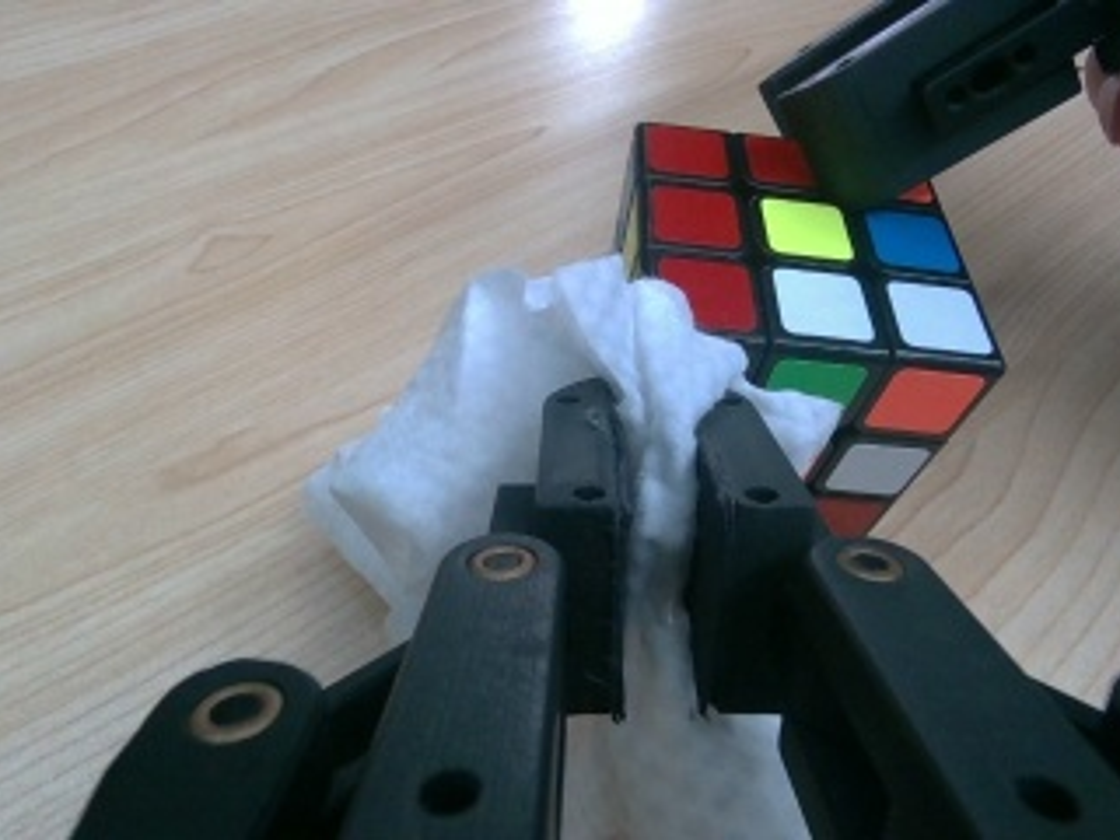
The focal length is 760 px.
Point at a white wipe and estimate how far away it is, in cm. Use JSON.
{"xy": [677, 775], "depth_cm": 8.6}
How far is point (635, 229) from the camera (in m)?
0.115
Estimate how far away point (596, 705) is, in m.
0.081
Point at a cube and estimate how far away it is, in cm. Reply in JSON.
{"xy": [831, 285], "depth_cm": 10.6}
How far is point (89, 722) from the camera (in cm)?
12.4
